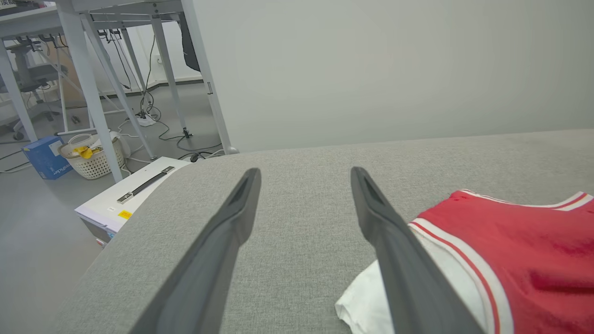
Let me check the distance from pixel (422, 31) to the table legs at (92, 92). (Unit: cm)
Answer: 100.4 cm
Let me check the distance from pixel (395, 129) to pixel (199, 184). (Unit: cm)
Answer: 51.5 cm
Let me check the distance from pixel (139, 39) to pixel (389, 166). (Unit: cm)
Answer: 268.7 cm
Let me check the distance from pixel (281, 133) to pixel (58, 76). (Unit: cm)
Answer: 187.8 cm
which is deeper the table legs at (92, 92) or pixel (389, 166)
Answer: the table legs at (92, 92)
